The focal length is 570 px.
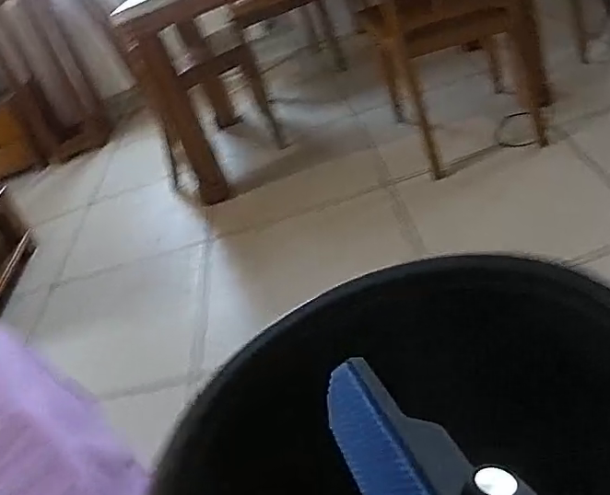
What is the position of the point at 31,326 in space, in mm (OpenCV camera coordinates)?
(-976, 296, 1881)

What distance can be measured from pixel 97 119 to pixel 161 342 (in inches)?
84.15

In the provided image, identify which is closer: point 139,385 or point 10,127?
point 139,385

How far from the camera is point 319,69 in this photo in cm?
307.0

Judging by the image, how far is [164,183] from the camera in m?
2.512

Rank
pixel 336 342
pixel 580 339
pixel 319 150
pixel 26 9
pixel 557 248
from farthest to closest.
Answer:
pixel 26 9
pixel 319 150
pixel 557 248
pixel 336 342
pixel 580 339

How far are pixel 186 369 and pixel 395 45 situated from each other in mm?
1137

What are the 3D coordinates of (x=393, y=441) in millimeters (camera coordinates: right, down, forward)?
(17, 33, 96)

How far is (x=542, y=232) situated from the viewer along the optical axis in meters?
1.503

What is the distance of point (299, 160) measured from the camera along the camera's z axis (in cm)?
228.5

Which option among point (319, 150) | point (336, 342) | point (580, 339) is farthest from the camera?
point (319, 150)

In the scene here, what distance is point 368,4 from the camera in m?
3.019

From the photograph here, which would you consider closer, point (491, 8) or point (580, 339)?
point (580, 339)

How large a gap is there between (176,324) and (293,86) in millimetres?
1739

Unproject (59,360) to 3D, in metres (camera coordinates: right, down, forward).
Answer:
(-0.768, 0.370, 1.672)

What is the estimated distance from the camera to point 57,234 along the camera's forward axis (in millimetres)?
2458

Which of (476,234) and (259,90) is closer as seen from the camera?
(476,234)

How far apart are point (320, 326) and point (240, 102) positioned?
109.76 inches

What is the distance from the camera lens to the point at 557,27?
2560mm

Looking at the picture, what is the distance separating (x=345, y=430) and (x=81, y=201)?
9.165 feet

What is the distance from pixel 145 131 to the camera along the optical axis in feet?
10.434

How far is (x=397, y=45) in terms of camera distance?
65.55 inches

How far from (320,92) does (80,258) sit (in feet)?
4.688
